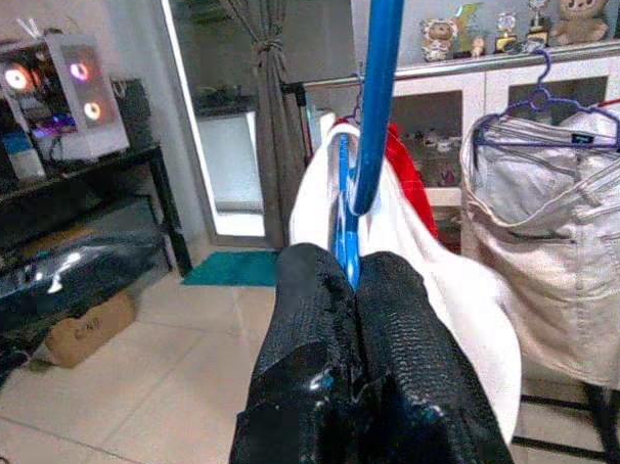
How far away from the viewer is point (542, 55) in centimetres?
71.6

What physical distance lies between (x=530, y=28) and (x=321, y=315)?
1.489 m

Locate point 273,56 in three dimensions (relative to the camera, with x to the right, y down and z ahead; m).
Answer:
(-0.136, -0.650, 1.513)

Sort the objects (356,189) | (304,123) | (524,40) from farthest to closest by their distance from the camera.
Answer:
(524,40), (304,123), (356,189)

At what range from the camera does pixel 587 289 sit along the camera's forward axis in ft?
2.323

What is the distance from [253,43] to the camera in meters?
1.501

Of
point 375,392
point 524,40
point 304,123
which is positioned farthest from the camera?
point 524,40

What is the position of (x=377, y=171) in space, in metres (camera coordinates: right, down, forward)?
(0.013, -0.012, 0.080)

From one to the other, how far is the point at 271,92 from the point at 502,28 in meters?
0.818

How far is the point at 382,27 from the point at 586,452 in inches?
44.64

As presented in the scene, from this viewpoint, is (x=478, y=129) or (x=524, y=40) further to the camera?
(x=524, y=40)

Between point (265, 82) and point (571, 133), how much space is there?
114.2 centimetres

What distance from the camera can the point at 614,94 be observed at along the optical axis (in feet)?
3.277

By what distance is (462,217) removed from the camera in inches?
36.90

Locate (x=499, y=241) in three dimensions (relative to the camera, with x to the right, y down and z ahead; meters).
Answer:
(0.373, 0.020, 0.804)

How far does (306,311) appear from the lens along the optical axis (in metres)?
0.068

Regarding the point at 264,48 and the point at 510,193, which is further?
the point at 264,48

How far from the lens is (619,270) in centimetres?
68.7

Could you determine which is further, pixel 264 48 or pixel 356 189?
pixel 264 48

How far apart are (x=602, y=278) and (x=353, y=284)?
2.581 feet

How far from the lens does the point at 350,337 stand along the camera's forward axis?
0.065 metres

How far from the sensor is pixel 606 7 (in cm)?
116.5

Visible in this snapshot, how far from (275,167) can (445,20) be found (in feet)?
2.644
